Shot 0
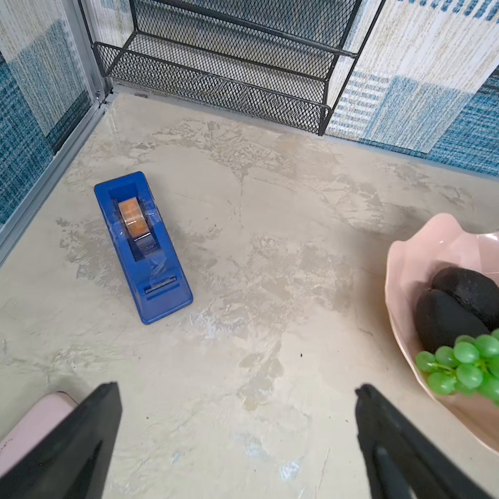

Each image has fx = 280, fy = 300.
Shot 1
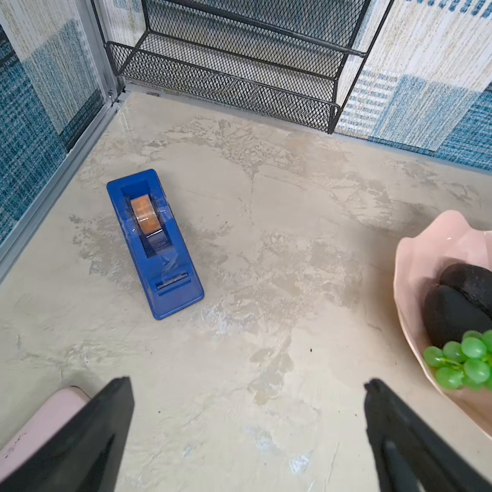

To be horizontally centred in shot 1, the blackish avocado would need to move left.
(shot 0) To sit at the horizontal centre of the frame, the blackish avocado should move left.
